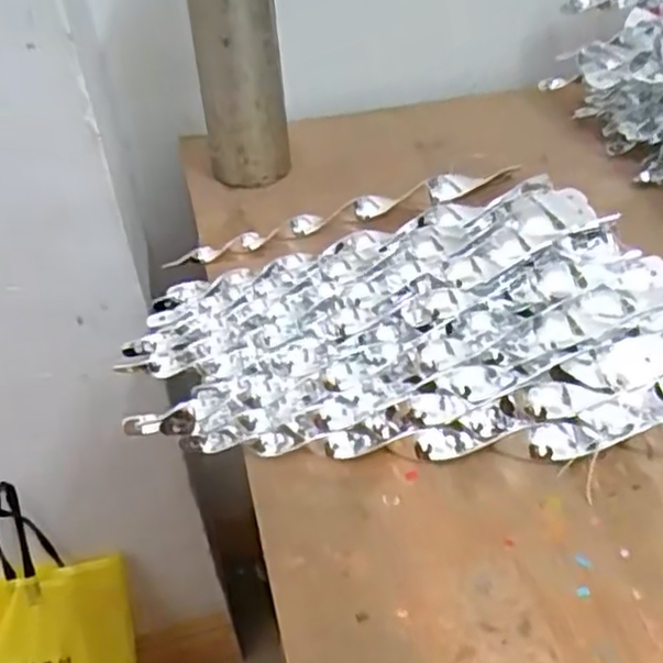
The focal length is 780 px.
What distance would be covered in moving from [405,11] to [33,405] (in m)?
0.691

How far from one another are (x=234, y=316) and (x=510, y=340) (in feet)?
0.536

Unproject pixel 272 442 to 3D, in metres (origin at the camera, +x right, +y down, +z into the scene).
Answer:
(-0.031, 0.058, 0.410)

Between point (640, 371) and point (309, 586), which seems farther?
point (640, 371)

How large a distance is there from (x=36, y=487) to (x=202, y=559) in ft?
0.811

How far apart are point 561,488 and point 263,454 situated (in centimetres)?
15.3

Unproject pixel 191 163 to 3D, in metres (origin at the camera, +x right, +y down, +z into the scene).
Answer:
(-0.124, -0.150, 0.692)

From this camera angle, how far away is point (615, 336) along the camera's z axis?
0.415 metres

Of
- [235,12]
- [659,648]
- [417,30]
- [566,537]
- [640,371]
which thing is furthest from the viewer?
[417,30]

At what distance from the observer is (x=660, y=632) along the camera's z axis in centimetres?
32.4

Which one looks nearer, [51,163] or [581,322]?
[581,322]

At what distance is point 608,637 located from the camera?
12.78 inches

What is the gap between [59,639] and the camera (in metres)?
0.865

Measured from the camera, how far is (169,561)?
3.080 feet

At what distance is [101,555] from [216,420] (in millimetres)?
549

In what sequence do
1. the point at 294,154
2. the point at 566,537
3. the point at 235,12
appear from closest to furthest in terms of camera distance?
the point at 566,537
the point at 235,12
the point at 294,154

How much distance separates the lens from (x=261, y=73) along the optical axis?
1.925ft

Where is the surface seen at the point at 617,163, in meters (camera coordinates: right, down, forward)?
(0.246, -0.145, 0.657)

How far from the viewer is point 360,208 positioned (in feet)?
1.942

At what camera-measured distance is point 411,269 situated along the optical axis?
474mm

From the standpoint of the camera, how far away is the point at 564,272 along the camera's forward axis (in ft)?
1.491

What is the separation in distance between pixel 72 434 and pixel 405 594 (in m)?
0.509

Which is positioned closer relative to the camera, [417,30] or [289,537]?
[289,537]
